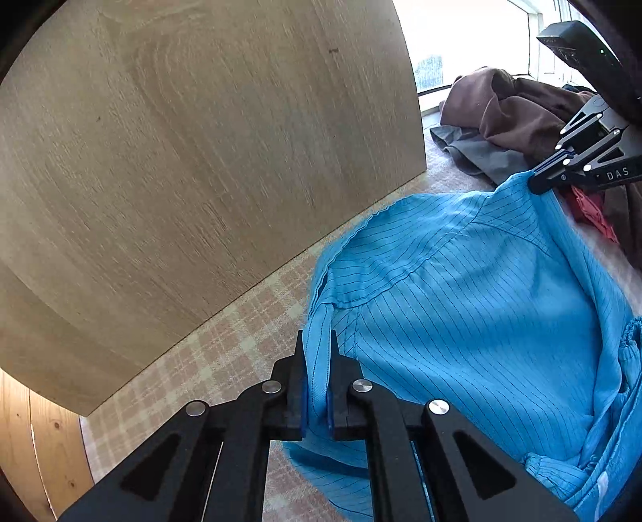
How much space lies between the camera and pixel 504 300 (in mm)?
129

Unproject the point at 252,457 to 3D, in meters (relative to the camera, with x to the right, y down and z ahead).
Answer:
(-0.016, 0.046, 0.048)

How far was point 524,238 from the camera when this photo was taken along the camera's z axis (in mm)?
136

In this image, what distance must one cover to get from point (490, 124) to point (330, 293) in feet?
0.935

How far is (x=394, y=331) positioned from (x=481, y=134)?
27.9 cm

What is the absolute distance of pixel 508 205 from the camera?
0.140m

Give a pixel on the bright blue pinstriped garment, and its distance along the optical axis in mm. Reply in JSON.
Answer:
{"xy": [474, 321], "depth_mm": 129}

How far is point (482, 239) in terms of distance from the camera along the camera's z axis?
0.487ft

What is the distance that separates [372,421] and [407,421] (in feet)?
0.043

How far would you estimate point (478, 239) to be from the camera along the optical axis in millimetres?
149

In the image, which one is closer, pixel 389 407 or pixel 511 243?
pixel 389 407

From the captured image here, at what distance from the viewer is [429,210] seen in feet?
0.589

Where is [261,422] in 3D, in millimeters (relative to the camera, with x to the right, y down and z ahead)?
(-16, 43, 60)

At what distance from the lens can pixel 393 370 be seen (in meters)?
0.125

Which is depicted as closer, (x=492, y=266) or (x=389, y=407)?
(x=389, y=407)

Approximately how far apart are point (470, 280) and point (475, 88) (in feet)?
0.878

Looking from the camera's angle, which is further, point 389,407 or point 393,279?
point 393,279

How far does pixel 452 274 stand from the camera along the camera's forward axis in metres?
0.148
